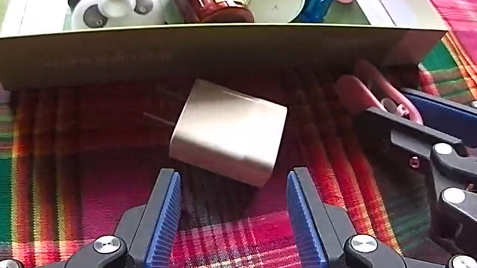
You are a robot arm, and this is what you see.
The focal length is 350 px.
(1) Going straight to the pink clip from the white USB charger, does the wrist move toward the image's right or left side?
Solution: right
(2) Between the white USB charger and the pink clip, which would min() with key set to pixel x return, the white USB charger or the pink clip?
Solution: the white USB charger
